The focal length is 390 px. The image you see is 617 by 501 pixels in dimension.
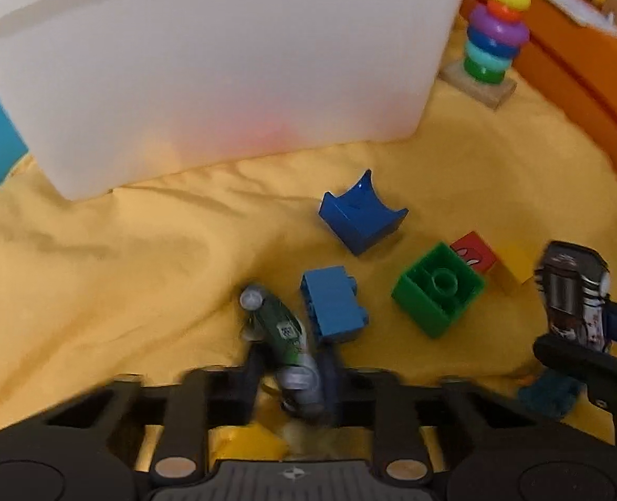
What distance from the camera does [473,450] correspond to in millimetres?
62

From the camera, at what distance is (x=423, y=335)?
17.4 centimetres

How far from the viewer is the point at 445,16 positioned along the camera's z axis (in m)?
0.17

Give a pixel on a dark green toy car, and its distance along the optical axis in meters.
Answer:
[283,332], 0.142 meters

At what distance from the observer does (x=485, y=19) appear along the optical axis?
0.25m

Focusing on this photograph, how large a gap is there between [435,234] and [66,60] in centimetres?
20.4

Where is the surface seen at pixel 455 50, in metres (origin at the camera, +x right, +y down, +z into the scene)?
(0.139, -0.188, 0.315)

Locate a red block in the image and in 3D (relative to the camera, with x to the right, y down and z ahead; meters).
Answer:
(474,253), at (0.082, 0.001, 0.180)

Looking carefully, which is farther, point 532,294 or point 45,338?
point 532,294

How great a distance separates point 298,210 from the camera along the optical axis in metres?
0.20

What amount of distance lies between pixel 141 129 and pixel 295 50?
89mm

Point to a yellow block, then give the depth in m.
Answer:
(519, 264), 0.183 m

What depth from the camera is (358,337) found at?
0.17 meters

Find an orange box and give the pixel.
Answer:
(606, 64)

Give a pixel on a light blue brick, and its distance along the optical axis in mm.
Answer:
[333,306], 167 mm

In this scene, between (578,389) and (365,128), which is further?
(365,128)

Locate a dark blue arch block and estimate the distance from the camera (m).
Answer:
(362, 219), 0.191 m

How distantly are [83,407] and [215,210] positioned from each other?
5.07 inches

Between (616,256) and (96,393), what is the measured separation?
0.28 meters

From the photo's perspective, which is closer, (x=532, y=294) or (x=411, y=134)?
(x=532, y=294)

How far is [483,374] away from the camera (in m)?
0.16

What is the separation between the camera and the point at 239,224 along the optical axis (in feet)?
0.60

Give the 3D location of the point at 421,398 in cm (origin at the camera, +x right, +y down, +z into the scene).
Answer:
(2.8, 3.6, 8.8)
